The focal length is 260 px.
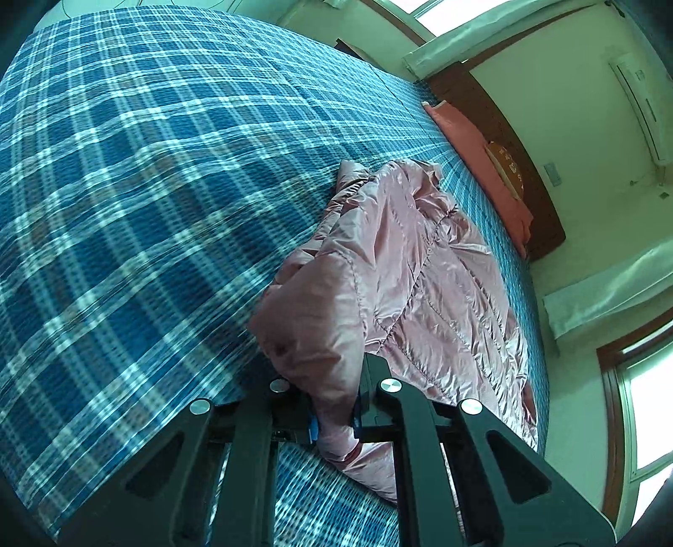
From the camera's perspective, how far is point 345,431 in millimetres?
82

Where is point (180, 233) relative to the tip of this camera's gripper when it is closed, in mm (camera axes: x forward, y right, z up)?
(8, -96, 60)

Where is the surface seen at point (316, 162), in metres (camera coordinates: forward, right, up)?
(0.256, -0.020, 0.118)

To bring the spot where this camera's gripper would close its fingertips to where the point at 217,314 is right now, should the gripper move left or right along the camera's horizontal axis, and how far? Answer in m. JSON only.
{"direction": "left", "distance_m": 0.069}

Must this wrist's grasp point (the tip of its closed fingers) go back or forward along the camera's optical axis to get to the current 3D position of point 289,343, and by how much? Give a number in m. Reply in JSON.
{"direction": "back", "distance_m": 0.050}

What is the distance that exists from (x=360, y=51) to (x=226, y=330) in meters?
1.969

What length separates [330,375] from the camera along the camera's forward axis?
73mm

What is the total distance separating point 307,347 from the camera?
0.252ft

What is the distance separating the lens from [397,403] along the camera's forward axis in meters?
0.068

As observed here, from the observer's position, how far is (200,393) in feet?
0.377

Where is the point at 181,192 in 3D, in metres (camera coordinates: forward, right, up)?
(0.146, -0.104, 0.055)

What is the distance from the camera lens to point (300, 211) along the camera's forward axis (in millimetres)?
213

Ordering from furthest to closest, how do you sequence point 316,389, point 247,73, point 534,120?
point 534,120 > point 247,73 > point 316,389

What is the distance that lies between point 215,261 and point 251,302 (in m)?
0.034

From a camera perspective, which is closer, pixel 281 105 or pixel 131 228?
pixel 131 228

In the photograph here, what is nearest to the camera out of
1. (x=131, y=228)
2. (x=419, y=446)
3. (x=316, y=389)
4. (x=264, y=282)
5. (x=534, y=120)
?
(x=419, y=446)

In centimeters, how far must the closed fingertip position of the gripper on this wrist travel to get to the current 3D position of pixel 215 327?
6.9

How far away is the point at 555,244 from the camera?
1.445 metres

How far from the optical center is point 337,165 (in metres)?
0.277

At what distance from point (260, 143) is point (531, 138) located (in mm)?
1927

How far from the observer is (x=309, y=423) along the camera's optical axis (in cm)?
6.6

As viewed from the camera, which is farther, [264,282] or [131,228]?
[264,282]

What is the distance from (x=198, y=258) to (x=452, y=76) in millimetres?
1906

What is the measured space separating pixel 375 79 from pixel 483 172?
31.93 inches

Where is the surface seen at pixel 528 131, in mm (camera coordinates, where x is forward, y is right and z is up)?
(1222, 1321, 980)

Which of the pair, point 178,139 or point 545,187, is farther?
point 545,187

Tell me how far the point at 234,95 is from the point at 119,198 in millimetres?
172
